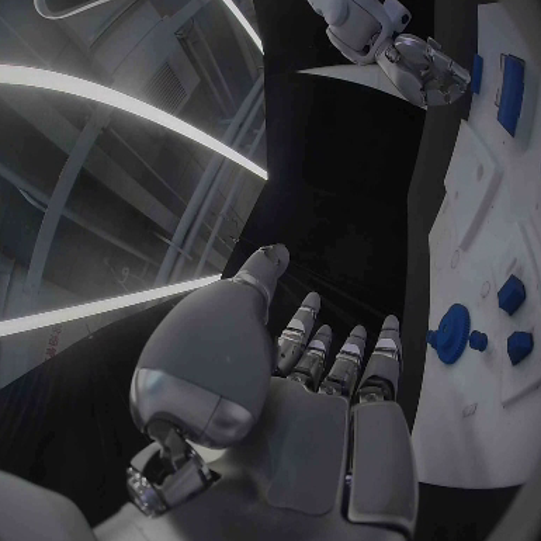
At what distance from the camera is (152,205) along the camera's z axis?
215.8 centimetres

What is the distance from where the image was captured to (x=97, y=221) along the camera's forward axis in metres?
1.612

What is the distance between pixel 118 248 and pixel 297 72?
2546 millimetres

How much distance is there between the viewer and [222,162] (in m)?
2.542

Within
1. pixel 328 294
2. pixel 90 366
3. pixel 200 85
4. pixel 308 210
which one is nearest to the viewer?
pixel 90 366

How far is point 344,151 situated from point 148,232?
2472 mm

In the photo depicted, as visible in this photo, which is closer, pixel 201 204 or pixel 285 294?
pixel 285 294

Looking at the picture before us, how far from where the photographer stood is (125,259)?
6.835ft

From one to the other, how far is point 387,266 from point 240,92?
302.8 cm

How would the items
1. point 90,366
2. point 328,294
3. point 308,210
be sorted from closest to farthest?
1. point 90,366
2. point 328,294
3. point 308,210

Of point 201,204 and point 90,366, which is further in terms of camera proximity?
point 201,204

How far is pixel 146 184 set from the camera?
199.7 cm

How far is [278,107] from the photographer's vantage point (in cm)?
137.9

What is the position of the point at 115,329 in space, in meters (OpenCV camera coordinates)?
(-0.872, 0.282, 0.834)

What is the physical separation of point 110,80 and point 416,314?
2547 millimetres

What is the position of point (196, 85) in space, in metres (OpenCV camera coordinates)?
(-0.955, -2.021, 1.955)

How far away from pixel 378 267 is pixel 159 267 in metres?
2.787

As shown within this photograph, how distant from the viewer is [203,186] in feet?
8.084

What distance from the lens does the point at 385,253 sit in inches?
44.75

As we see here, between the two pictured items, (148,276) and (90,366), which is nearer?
(90,366)

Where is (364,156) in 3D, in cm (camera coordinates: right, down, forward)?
(70.9, -65.9, 122.1)

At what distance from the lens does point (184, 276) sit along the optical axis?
262.5 cm

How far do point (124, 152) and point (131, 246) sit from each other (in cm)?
100.2
